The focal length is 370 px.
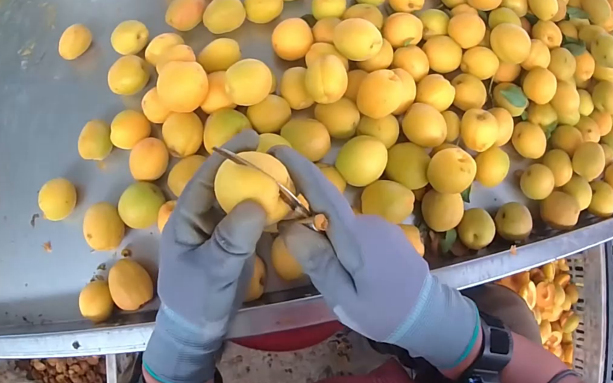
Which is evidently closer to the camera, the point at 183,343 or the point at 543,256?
the point at 183,343

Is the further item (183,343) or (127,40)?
(127,40)

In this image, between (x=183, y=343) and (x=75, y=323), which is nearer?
(x=183, y=343)

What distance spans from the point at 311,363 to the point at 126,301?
51.9 centimetres

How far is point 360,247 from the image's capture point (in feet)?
0.709

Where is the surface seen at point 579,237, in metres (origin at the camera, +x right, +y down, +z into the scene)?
(0.327, 0.050, 0.354)

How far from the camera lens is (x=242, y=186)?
0.715ft

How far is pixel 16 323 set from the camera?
0.331m

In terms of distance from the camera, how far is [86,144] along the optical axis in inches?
13.34

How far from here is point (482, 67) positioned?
383 mm

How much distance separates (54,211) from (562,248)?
0.563 meters

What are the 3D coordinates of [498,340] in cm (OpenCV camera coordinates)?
(14.2, 10.9, 23.3)

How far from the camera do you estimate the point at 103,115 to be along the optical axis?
0.383 metres

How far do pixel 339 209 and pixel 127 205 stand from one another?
8.77 inches

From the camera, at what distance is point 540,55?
371 mm

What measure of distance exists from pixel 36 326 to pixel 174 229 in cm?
29.1

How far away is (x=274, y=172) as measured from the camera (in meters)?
0.219

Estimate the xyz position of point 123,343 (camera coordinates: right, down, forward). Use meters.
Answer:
(-0.176, 0.141, 0.299)

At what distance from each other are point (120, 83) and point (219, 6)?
5.35 inches

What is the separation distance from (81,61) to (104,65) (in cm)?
3.7

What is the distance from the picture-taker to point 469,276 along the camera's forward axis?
13.15 inches
